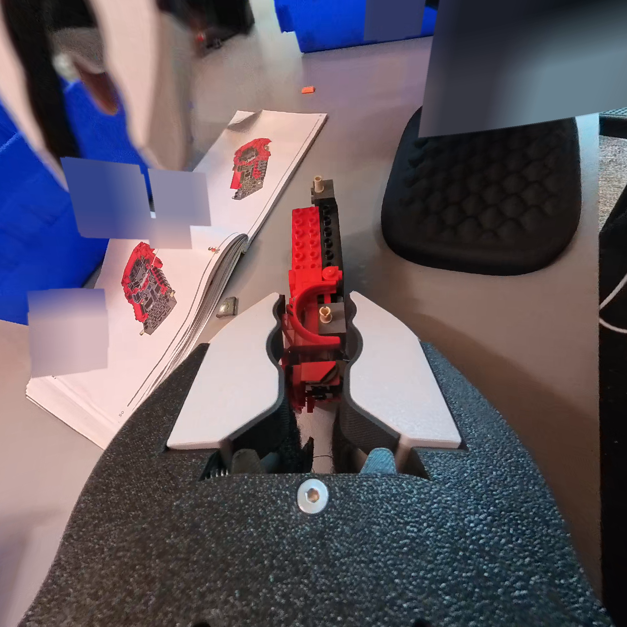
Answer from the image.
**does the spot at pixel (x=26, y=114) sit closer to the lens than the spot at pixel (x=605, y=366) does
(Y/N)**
Y.

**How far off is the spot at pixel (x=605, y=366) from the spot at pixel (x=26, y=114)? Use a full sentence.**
The straight-line distance between the spot at pixel (x=26, y=114) and the spot at pixel (x=605, y=366) is 30.1 centimeters.

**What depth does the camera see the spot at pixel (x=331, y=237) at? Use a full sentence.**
The distance between the lens and the spot at pixel (x=331, y=237) is 14.8 centimeters.

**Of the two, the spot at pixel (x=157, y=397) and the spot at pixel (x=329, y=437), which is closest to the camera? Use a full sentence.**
Between the spot at pixel (x=329, y=437) and the spot at pixel (x=157, y=397), the nearer to the camera turns out to be the spot at pixel (x=157, y=397).

